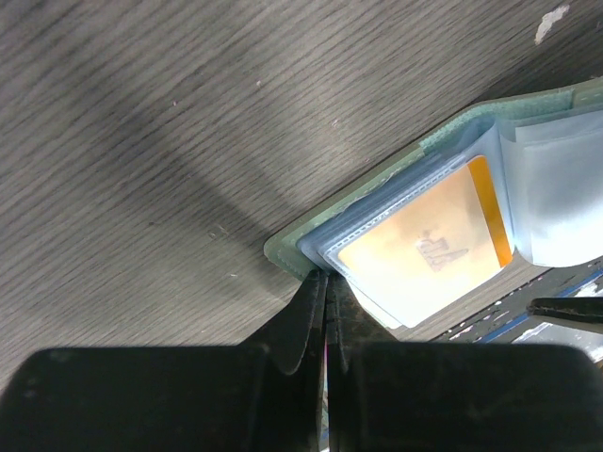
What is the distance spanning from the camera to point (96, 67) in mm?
75

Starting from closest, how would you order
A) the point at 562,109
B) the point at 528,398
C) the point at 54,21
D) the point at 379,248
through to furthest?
the point at 528,398, the point at 54,21, the point at 562,109, the point at 379,248

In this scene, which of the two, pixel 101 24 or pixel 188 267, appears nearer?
pixel 101 24

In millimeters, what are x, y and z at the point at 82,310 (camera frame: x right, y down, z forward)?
(-63, 25, 123)

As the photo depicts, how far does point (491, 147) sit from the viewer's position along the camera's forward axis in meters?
0.12

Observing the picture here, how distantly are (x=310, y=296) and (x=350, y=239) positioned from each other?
23 mm

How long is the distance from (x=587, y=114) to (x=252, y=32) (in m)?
0.09

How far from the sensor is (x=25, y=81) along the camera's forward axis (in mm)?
74

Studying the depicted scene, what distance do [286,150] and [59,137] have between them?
0.160 feet

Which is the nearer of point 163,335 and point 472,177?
point 472,177

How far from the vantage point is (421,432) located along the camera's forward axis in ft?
0.10

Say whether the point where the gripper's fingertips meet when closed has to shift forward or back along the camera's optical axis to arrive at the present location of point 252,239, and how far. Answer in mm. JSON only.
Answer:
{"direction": "back", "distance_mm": 24}

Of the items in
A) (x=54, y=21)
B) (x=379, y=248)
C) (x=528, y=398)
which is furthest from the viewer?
(x=379, y=248)

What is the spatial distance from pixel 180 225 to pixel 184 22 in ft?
0.17

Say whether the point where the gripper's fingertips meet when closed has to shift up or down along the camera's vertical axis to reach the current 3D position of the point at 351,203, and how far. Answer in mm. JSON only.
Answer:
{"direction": "up", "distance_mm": 26}

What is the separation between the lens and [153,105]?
0.08 meters

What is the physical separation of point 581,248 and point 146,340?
0.17 m

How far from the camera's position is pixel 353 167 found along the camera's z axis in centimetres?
11.7

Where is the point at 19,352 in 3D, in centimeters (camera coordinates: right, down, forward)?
(-8.4, 3.8, 12.7)

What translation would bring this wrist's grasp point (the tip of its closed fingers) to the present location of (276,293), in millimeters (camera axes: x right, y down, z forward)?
(-17, 6, 3)

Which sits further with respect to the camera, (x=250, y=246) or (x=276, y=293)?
(x=276, y=293)

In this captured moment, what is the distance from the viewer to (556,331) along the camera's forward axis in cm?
36.7

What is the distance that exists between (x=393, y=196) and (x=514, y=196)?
48 millimetres

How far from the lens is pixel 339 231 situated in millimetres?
125

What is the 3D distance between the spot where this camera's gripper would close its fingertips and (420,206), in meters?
0.05

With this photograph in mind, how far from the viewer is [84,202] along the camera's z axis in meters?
0.10

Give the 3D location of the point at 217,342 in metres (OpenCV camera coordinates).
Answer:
(-0.033, 0.046, 0.165)
